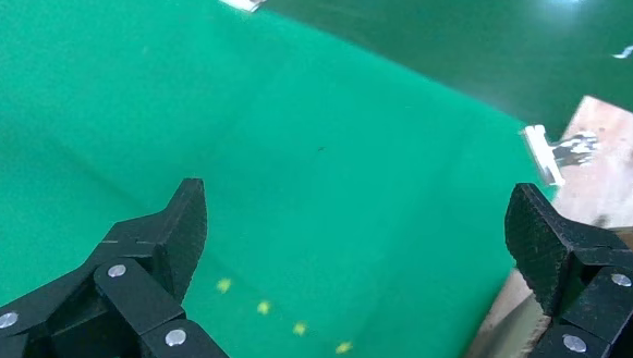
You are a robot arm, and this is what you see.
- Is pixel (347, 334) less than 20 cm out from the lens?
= nope
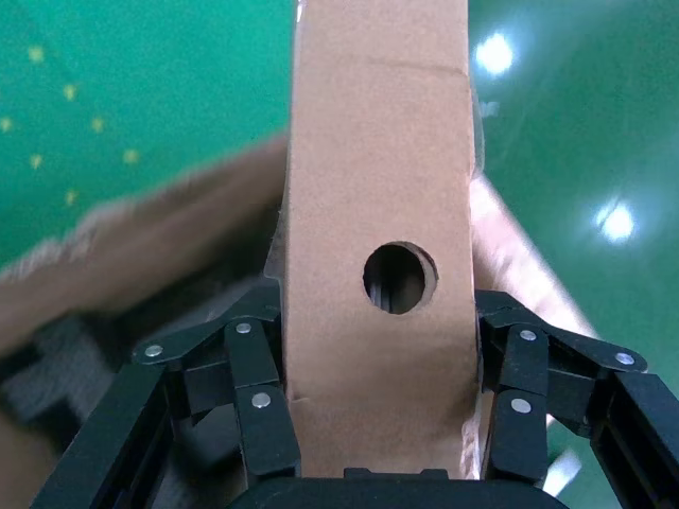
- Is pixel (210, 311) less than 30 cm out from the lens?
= nope
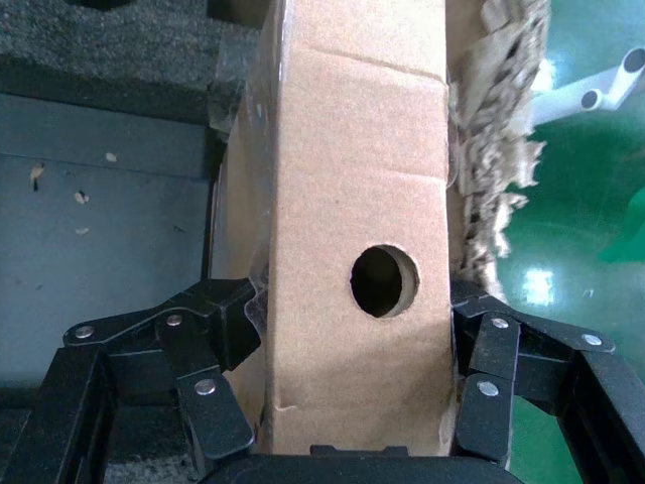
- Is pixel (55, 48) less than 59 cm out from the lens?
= yep
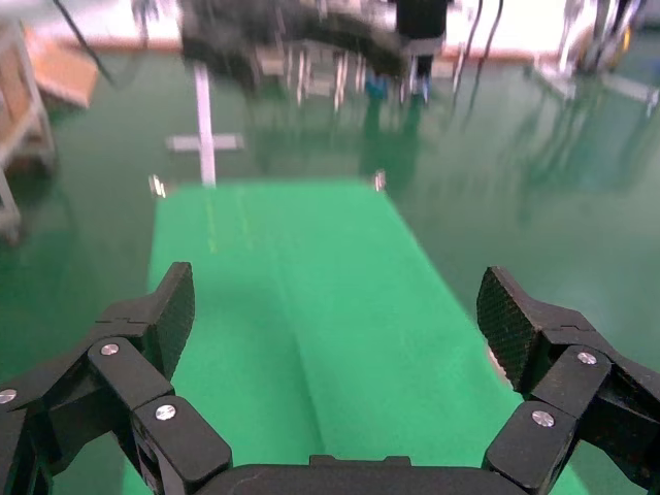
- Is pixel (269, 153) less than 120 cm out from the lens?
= nope
